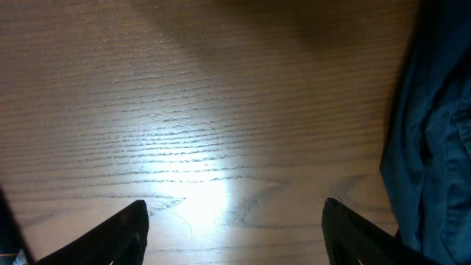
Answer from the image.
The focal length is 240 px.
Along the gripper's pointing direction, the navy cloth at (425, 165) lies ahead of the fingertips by 3.5 in.
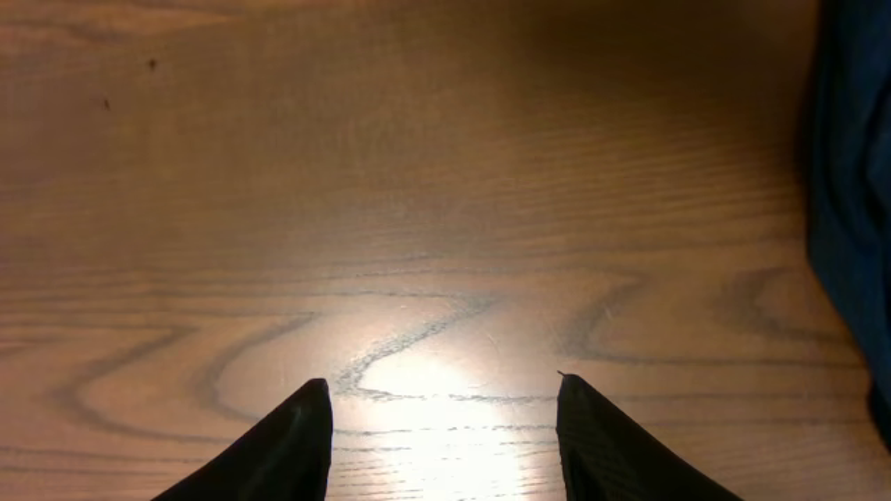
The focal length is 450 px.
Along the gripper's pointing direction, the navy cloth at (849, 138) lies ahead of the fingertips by 6.2 in.
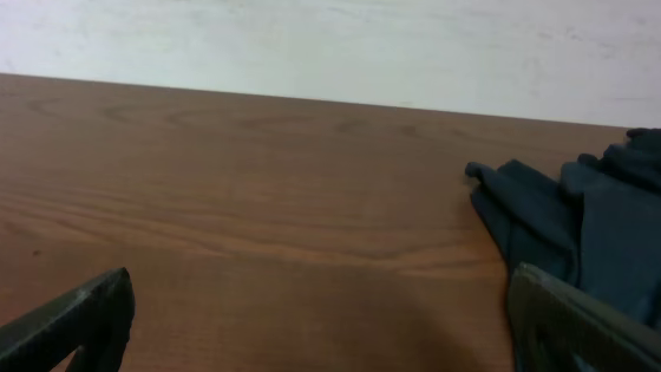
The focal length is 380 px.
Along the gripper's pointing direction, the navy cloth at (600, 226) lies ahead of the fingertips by 7.5 in.
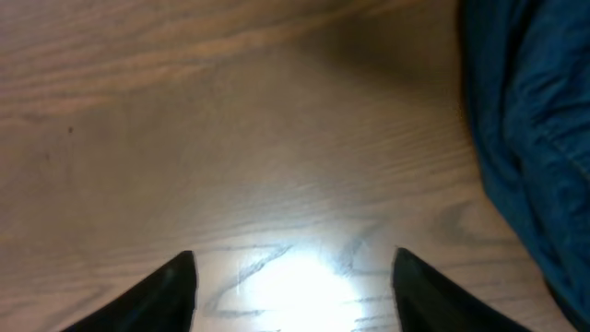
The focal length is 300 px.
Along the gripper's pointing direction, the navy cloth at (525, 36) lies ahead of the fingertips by 6.7 in.
